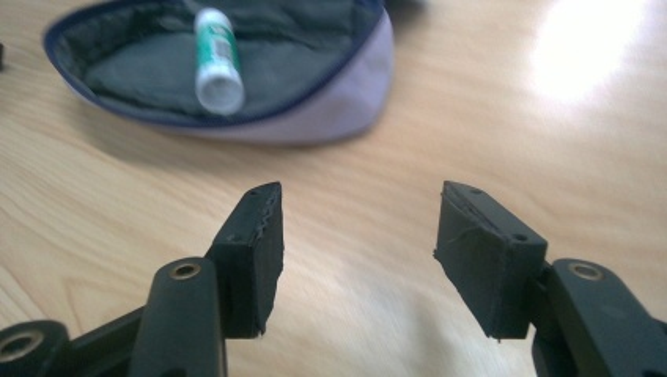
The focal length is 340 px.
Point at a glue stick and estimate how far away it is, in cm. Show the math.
Location: (216, 60)
Edge pixels: (197, 61), (238, 61)
Size in the image = 238 - 197 = 41 px
Actual size ≈ 2.3 cm
Distance from the camera = focal length × actual size / size in the image = 340 × 2.3 / 41 = 19.1 cm
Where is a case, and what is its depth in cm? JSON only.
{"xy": [331, 110], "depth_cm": 17.1}
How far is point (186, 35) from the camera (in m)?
0.270
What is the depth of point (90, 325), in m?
0.134
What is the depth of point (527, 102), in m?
0.195
